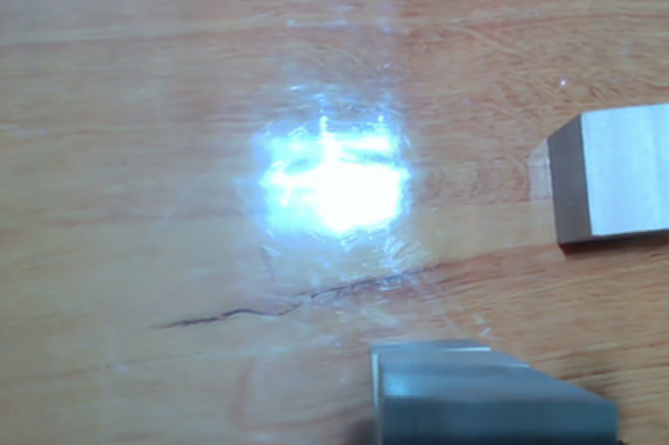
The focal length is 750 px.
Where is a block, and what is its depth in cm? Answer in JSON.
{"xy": [628, 165], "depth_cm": 36.4}
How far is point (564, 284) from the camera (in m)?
0.423
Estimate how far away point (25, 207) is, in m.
0.417
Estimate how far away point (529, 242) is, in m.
0.422
